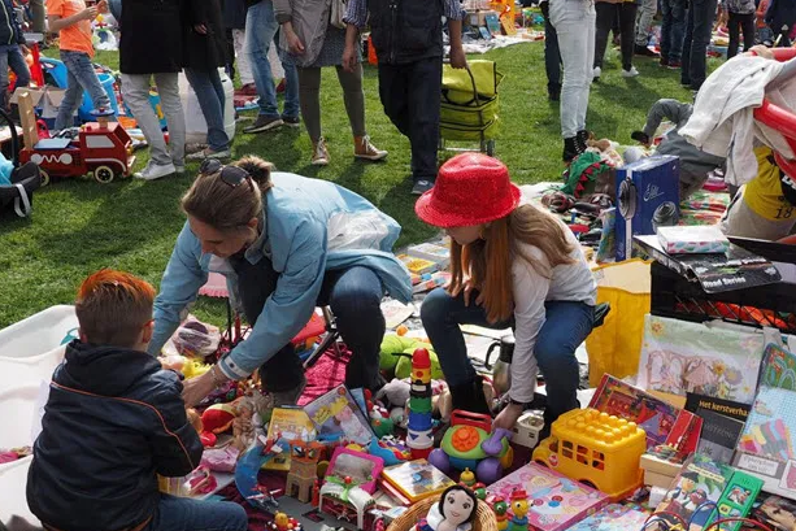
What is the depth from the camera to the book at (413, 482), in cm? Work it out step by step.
Opposite edges: (380, 478), (454, 482)
Actual span parallel to the image plane: about 26.7 cm
Span in the image = sqrt((454 - 380)^2 + (482 - 478)^2) = 74 px
Focal length: about 940 px
Depth = focal length * actual span / span in the image = 940 * 26.7 / 74 = 339.2 cm
